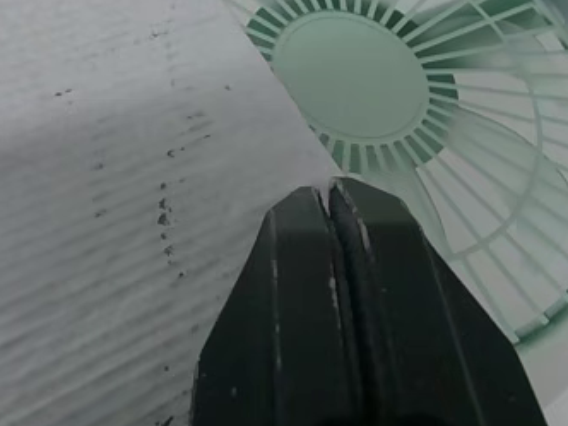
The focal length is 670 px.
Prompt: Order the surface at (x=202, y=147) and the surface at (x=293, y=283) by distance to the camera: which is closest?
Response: The surface at (x=293, y=283).

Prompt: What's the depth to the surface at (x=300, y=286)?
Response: 7.7 cm.

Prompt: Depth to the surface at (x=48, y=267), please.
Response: 9.0 cm.

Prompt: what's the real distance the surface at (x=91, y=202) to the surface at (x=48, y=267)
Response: 1.1 cm.

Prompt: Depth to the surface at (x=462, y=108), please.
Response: 12.3 cm.

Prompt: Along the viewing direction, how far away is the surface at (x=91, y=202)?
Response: 9.6 cm.

